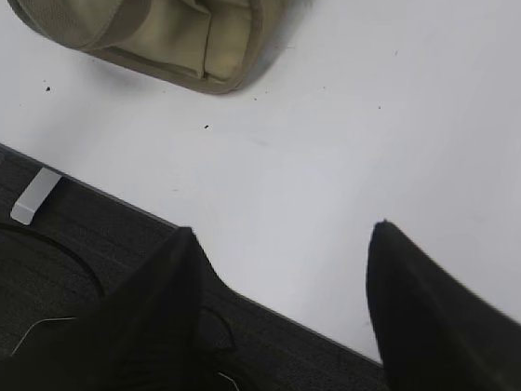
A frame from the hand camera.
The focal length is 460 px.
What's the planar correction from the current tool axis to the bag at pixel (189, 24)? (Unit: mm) Left 75 millimeters and up 22 millimeters.
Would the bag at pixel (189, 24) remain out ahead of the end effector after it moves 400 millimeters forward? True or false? False.
